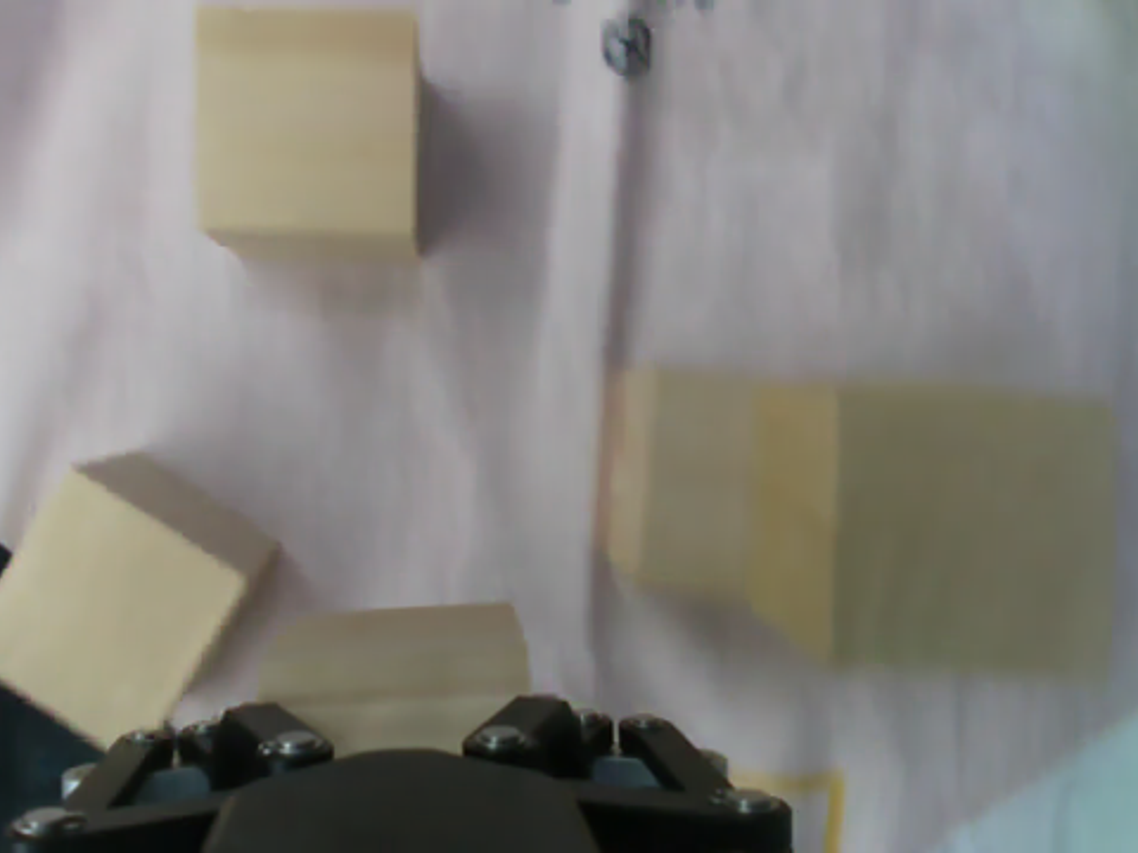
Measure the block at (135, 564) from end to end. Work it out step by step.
True size ≈ 7.7 cm
Endpoints: (41, 707), (188, 486)
Size in the image = sqrt((188 - 41)^2 + (707 - 486)^2) = 265 px
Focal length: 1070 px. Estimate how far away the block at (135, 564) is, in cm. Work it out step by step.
Distance from the camera = focal length * true size / size in the image = 1070 * 7.7 / 265 = 31.1 cm
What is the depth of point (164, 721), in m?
0.296
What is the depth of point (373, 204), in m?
0.287
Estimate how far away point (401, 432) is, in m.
0.347
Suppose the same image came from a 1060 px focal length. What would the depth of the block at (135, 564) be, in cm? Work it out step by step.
Distance from the camera = focal length * true size / size in the image = 1060 * 7.7 / 265 = 30.8 cm
